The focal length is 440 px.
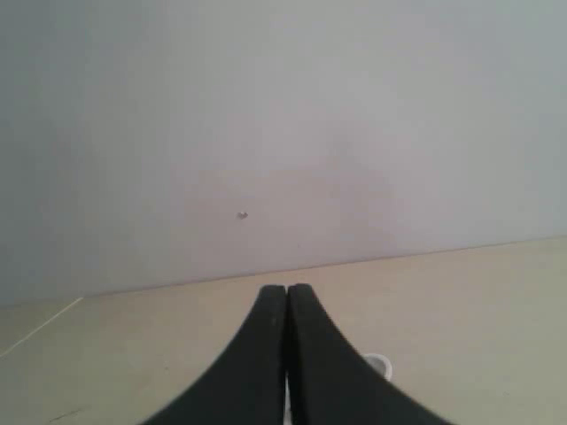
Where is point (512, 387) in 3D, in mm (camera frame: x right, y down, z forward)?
(212, 177, 405)

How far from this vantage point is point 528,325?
477mm

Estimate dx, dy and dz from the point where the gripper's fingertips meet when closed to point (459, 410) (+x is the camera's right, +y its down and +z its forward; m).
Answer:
(0.158, 0.161, 0.278)

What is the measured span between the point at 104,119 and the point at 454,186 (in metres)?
0.603

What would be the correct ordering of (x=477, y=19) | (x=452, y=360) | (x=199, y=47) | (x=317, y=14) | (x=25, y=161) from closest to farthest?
(x=452, y=360) < (x=477, y=19) < (x=317, y=14) < (x=199, y=47) < (x=25, y=161)

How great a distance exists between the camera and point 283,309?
10.0cm

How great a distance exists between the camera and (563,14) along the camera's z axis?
0.522 m

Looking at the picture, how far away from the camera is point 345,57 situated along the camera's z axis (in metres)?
0.618

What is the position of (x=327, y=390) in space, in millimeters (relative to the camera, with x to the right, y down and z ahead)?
(7, 31, 69)

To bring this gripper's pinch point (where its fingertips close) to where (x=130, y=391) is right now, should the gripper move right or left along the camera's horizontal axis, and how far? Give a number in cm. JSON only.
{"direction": "left", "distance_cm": 20.2}

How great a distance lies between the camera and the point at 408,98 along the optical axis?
61.3 cm

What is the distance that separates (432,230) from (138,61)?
0.546 metres

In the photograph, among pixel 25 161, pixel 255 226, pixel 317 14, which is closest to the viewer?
pixel 317 14

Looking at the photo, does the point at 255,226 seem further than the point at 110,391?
Yes

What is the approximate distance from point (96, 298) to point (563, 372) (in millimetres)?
885

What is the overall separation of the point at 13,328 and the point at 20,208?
261mm

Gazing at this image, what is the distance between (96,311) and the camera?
90.6 centimetres

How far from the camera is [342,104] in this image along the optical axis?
0.646 m

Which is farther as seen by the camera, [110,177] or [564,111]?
[110,177]

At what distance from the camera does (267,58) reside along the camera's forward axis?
65.2 cm

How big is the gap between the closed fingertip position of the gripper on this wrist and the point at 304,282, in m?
0.628

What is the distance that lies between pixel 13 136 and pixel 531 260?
3.055ft

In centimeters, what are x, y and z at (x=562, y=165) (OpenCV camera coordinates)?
(36.9, -3.9, 58.2)

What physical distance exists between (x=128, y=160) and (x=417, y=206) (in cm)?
51.8

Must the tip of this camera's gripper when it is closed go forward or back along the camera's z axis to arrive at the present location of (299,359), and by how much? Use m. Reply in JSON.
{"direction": "back", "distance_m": 0.035}

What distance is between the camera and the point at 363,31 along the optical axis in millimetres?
597

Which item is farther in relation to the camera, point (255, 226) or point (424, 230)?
point (255, 226)
